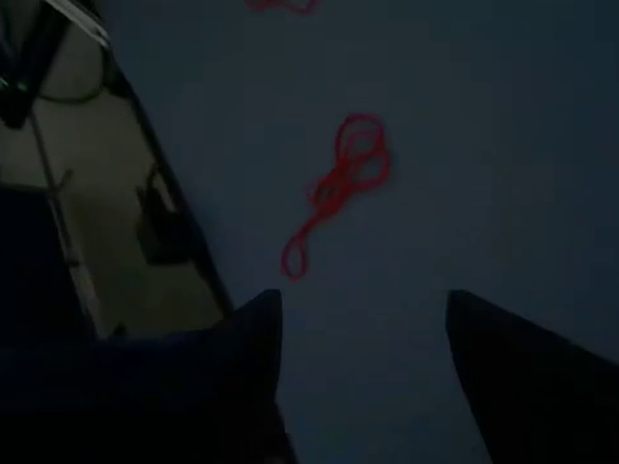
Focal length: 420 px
Operator: Which object lies further away from the lens, the point at x=497, y=36 or the point at x=123, y=214? Answer in a sentence.
Robot: The farther one is the point at x=123, y=214.
Operator: the depth at the point at x=92, y=273? Tell me briefly.
Robot: Close to 217.4 cm.
Operator: Please report the distance between the lens and the point at x=92, y=22. Tell me briefly.
Robot: 54.6 cm, roughly.
Operator: Quick one: the point at x=34, y=174 or the point at x=259, y=84, which is farther out from the camera? Tell me briefly.
Robot: The point at x=34, y=174.
Operator: In this picture, how far from the camera is the point at x=584, y=317? Answer in a sentence.
Robot: The point at x=584, y=317 sits about 22.0 cm away.
Operator: Determine the distance from the point at x=259, y=84 to the point at x=584, y=317. Answer in a sentence.
Robot: I get 30.8 cm.
